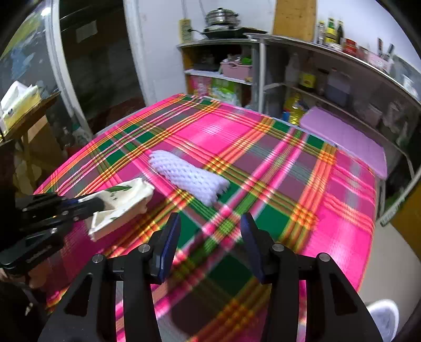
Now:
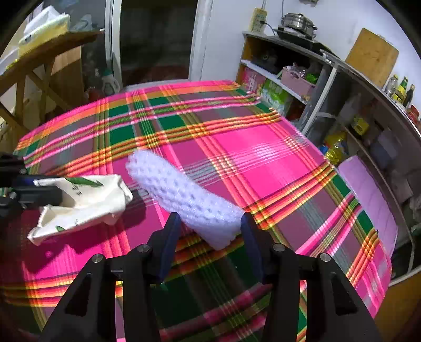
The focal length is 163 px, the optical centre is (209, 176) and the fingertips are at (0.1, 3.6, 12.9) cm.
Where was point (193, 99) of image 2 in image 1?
[155, 117]
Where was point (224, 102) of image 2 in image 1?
[177, 111]
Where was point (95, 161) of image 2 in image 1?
[104, 178]
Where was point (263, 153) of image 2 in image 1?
[212, 130]
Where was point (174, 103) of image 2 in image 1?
[142, 125]
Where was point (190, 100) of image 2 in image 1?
[152, 119]
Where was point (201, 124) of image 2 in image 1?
[165, 130]
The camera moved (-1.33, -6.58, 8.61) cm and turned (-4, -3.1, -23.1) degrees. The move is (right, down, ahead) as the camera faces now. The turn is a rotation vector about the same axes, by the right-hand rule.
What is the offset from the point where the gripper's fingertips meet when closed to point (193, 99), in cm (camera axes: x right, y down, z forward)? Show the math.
Match in image 1: (155, 117)
Lens distortion: small
With the camera's turn undone = (155, 117) rotated by (4, 3.1, 23.1) degrees = (193, 90)
Shift in y = 90 - 99 = -9 px, too small to triangulate
Depth by eye: about 28.2 cm
Right of the camera: about -3.0 cm
Down from the camera: about -14.8 cm
From the fingertips = (right, down, depth) - fingertips = (-3.0, -14.8, 28.2) - (0.1, 3.6, 12.9) = (-3.1, -18.4, 15.3) cm
Would closing now pinch that exact spot? no
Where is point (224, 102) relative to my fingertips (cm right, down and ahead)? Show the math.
Match in image 1: (177, 111)
Lens distortion: too large to triangulate
Depth by eye: about 28.6 cm
Right of the camera: about 2.9 cm
Down from the camera: about -14.1 cm
From the fingertips = (right, down, depth) - fingertips = (2.9, -14.1, 28.6) - (0.1, 3.6, 12.9) = (2.8, -17.7, 15.7) cm
Would closing now pinch that exact spot? no
